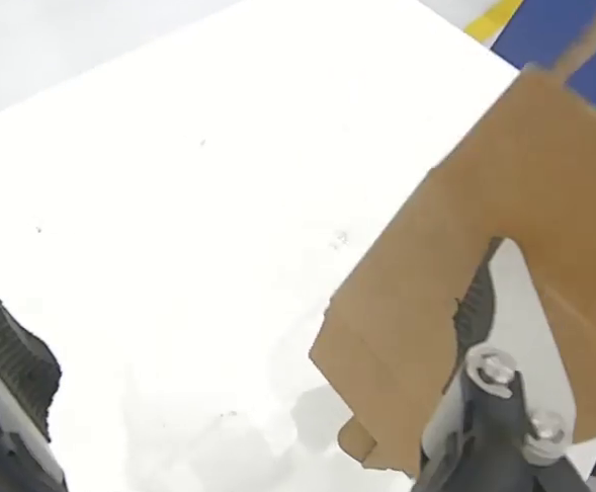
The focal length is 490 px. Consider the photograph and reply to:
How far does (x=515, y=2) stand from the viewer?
2.150 meters

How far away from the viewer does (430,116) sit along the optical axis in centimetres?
58.3

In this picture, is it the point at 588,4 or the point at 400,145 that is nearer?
the point at 400,145

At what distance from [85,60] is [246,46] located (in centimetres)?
106.0

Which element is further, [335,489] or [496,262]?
[335,489]

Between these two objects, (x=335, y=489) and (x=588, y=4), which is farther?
(x=588, y=4)

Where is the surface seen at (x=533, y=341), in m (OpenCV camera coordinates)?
(0.046, 0.019, 0.100)

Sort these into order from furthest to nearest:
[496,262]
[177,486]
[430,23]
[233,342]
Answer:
[430,23] → [233,342] → [177,486] → [496,262]

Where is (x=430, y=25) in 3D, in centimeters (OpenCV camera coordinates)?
(18.4, -30.5, 67.5)

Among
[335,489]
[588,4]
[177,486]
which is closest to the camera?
[177,486]

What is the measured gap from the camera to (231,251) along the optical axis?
0.428 metres

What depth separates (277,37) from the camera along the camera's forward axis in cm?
58.5

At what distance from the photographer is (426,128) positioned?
1.873 feet

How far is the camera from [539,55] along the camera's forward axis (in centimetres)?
143.4

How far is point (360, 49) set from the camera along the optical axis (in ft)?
2.014

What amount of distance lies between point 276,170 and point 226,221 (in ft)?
0.272

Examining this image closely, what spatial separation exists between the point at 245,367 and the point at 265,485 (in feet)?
0.276

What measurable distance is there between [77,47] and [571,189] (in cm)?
159.4

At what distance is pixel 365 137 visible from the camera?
541mm

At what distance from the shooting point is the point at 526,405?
88mm

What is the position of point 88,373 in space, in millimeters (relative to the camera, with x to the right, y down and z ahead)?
(-154, 94, 346)

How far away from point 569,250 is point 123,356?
315 millimetres

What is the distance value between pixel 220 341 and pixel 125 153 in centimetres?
20.3
